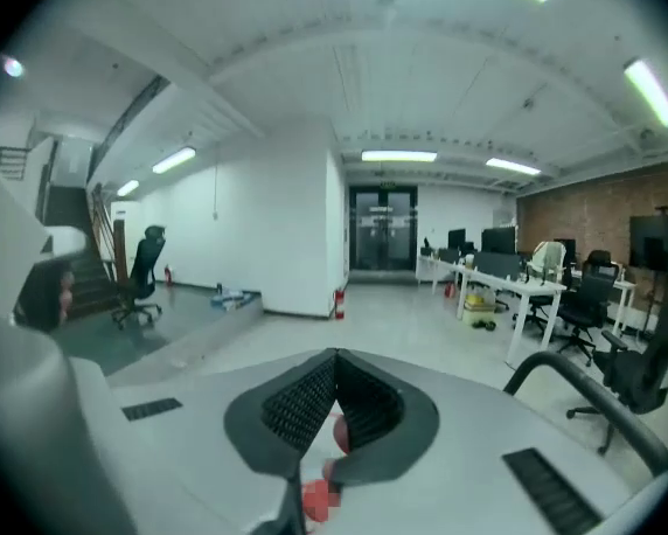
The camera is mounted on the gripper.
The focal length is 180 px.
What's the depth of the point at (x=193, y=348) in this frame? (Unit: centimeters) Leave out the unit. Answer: 135.6
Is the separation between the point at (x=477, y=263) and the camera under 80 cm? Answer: No
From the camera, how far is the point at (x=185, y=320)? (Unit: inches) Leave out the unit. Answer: 63.0
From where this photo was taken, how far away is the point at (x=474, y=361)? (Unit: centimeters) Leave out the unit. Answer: 126.2
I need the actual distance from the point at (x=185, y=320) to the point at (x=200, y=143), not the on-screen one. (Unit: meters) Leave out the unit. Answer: 2.772
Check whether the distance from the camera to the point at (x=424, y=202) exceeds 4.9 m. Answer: No
